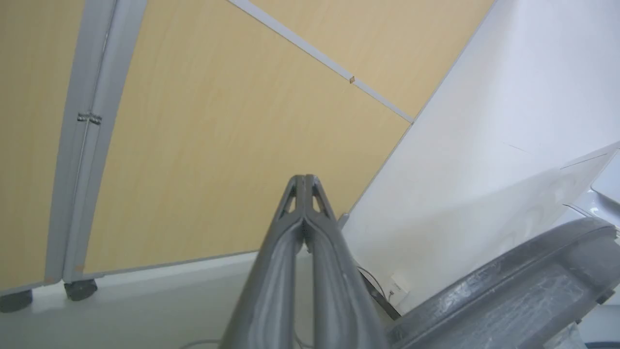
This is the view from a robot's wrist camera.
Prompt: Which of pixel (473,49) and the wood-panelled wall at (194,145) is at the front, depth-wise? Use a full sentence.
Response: In this photo, of pixel (473,49) and the wood-panelled wall at (194,145), the one closer to the camera is the wood-panelled wall at (194,145).

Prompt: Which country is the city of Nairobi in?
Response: Kenya

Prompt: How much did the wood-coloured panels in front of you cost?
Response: I can't tell what the panels cost from a photo.

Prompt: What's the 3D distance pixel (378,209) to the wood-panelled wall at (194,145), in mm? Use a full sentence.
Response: Measured point to point, pixel (378,209) and the wood-panelled wall at (194,145) are 890 millimeters apart.

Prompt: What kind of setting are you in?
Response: I'm indoors, in a room with wood-coloured panels, a white wall and a pale floor.

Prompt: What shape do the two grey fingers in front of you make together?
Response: They make a narrow, pointed V shape that is upside down, with the tips meeting at the top.

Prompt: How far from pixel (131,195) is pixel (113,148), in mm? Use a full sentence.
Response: Taking depth into account, pixel (113,148) and pixel (131,195) are 122 millimeters apart.

